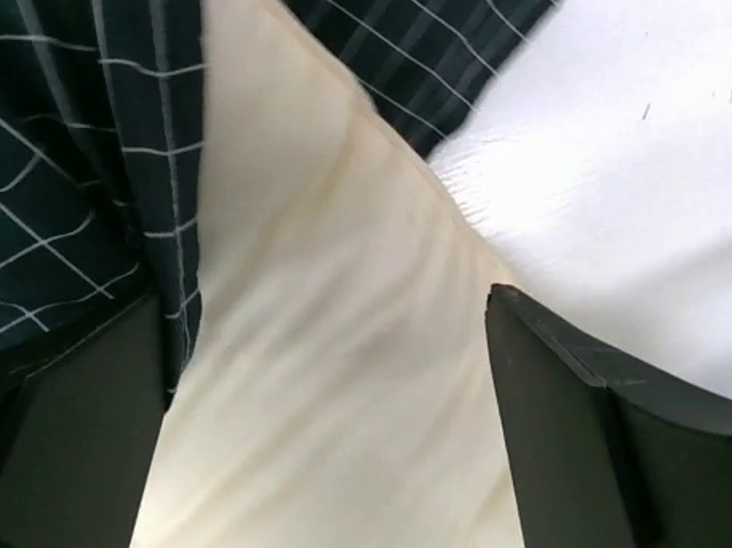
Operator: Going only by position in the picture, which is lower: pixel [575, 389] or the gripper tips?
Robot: pixel [575, 389]
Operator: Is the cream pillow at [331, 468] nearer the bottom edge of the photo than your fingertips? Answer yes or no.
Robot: yes
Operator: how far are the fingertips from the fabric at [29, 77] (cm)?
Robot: 8.0 cm
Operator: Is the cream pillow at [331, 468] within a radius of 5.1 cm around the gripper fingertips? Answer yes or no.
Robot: no
